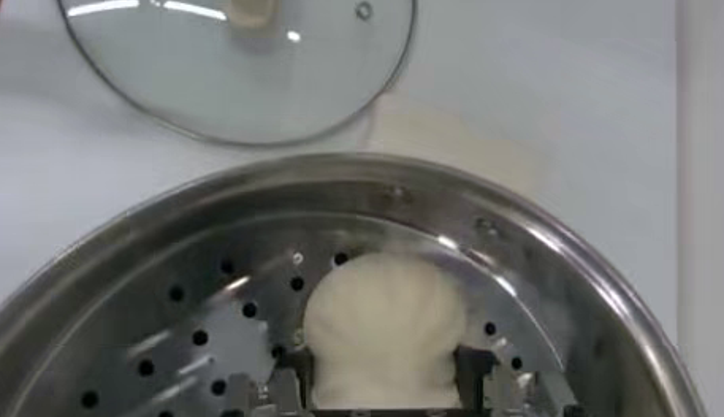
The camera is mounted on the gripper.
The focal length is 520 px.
pixel (623,359) depth estimate ... 8.6 inches
point-to-point distance pixel (18,211)–pixel (702,390) ... 22.5 inches
distance from camera to pixel (425,15) ... 18.6 inches
nearest pick (pixel (702,390), pixel (206,267)) ... pixel (206,267)
